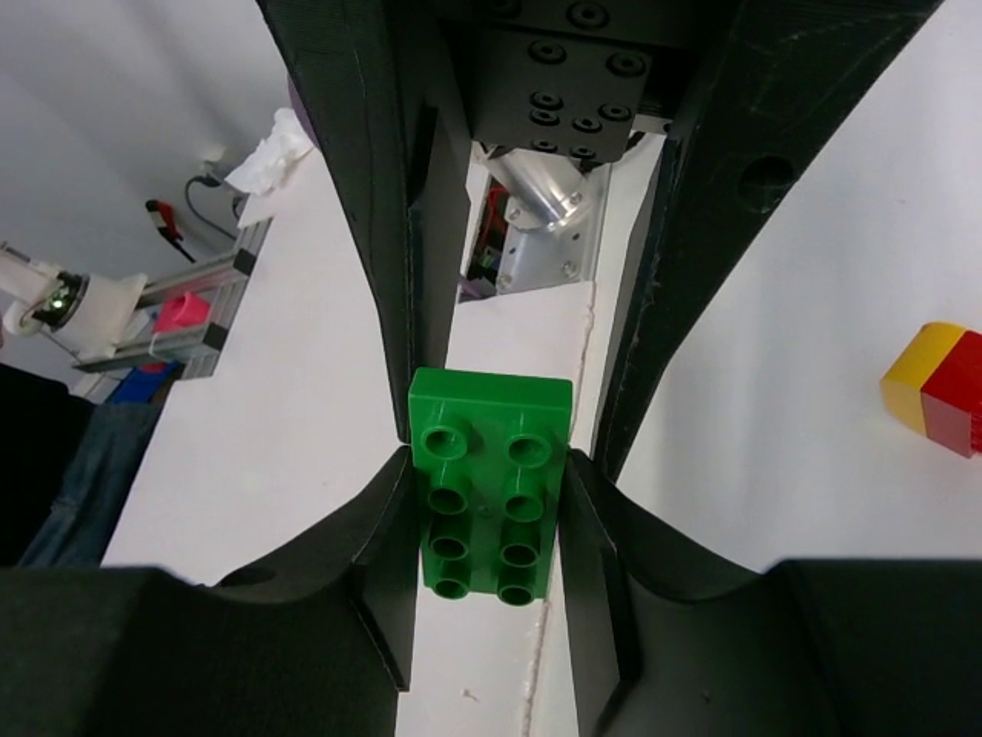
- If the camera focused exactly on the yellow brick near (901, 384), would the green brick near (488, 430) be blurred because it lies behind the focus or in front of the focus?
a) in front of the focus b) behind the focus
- a)
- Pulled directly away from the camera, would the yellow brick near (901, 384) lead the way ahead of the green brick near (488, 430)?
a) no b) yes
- b)
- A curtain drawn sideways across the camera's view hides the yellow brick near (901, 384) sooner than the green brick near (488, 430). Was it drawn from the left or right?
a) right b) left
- a)
